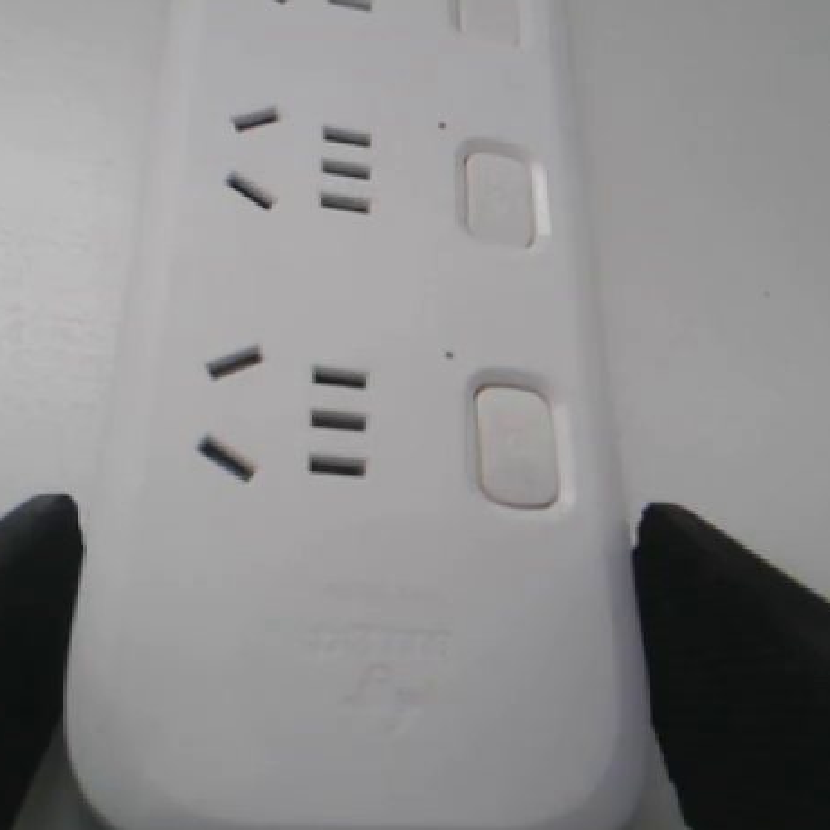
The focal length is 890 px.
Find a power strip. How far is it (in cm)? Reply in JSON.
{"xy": [358, 621], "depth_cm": 9.6}
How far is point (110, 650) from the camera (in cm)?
9.0
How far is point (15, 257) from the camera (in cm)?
13.2
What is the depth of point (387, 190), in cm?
12.5
